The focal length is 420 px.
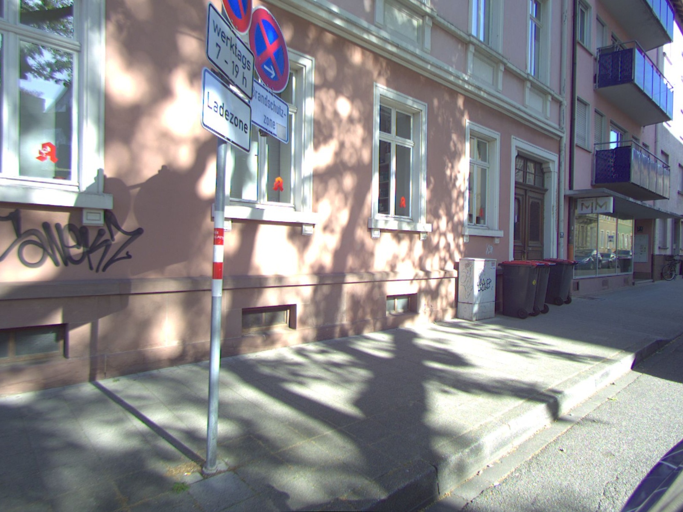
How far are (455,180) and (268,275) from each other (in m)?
4.36

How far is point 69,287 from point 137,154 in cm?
137

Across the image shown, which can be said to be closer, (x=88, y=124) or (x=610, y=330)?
(x=88, y=124)

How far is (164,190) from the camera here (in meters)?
4.24

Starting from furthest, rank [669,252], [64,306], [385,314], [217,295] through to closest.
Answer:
[669,252]
[385,314]
[217,295]
[64,306]

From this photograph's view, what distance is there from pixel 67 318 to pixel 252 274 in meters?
1.88

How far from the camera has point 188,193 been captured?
4.48 m

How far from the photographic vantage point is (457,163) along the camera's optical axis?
788 centimetres

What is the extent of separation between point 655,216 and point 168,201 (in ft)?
66.0

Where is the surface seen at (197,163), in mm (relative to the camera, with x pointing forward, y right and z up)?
(4512, -1550, 957)

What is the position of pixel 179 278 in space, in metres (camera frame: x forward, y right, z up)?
(4.30, -1.66, -0.23)

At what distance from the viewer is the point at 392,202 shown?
694cm

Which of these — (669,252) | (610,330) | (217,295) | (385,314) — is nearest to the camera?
(217,295)

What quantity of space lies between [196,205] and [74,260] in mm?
1277

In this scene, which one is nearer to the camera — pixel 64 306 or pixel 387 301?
pixel 64 306

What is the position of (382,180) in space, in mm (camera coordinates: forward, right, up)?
(7795, 758, 1339)

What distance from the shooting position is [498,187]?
8.91 meters

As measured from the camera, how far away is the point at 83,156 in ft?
12.6

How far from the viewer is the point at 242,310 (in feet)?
15.8

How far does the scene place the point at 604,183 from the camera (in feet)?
42.9

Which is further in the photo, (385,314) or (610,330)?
(610,330)

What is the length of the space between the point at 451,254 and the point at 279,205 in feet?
12.2

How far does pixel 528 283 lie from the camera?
8.10 meters
